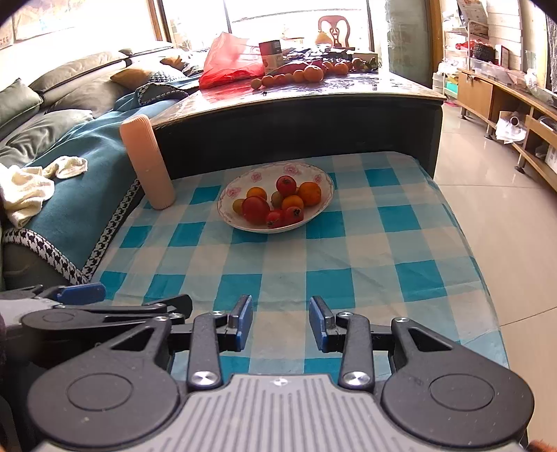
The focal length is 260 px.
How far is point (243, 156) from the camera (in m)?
0.52
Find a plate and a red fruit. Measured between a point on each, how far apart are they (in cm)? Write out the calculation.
Plate: pixel (264, 176), depth ≈ 46.7 cm
Red fruit: pixel (256, 209), depth ≈ 37.1 cm
Offset across the image ≈ 7.4 cm
Depth offset = 46.7 − 37.1 = 9.6 cm
Distance = √(offset across the image² + depth offset²) = √(7.4² + 9.6²) = 12.1 cm
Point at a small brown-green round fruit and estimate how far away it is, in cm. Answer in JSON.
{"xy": [236, 206], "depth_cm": 40.4}
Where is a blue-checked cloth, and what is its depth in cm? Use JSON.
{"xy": [387, 250], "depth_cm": 32.3}
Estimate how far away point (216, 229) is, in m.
0.41
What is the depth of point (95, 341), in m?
0.09
